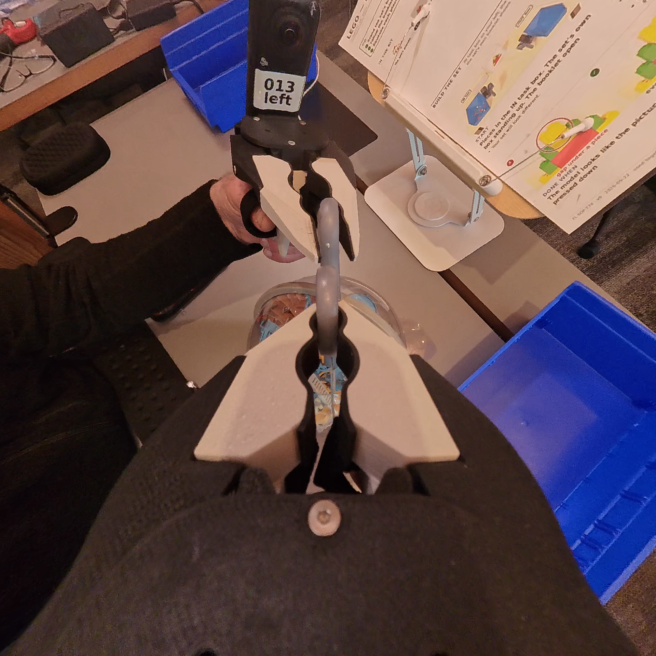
Length of the straight line joining the white stand @ (436,220) and the blue bin @ (199,53)?
Options: 104.1 cm | 69.0 cm | 157.0 cm | 236.9 cm
Answer:
69.0 cm
Could you estimate how far the blue bin @ (199,53) is from the camera?
Options: 35.0 cm | 64.7 cm
Answer:
64.7 cm
Estimate depth: the spot at (38,73).
Options: 63.2 cm | 262.7 cm | 128.8 cm | 535.6 cm
Answer:
63.2 cm
Would you say the grey table @ (142,149) sits under 200 cm away from the camera?
Options: Yes | No
Answer:
Yes
